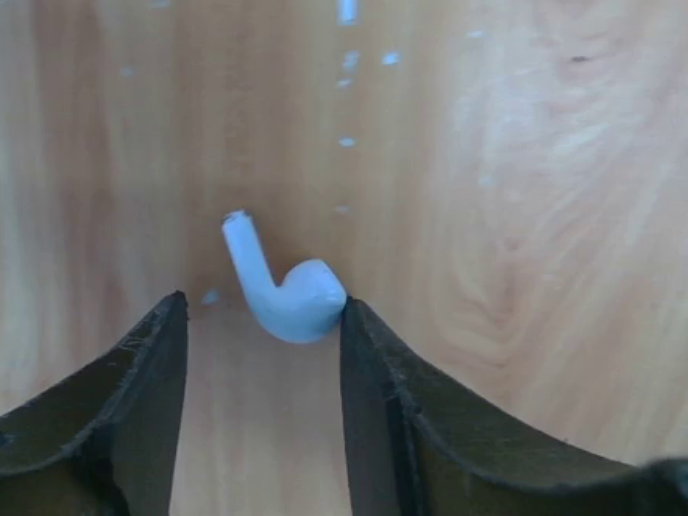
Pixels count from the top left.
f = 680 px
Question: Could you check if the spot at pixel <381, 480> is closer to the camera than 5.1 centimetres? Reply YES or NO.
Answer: NO

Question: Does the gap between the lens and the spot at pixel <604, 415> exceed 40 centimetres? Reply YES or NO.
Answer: NO

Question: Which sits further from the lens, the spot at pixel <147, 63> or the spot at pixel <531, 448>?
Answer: the spot at pixel <147, 63>

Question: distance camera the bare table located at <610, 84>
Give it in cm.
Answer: 12.9 centimetres

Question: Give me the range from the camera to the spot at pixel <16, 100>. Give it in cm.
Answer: 13.0 centimetres

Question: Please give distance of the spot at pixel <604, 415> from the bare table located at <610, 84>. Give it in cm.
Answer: 7.9 centimetres

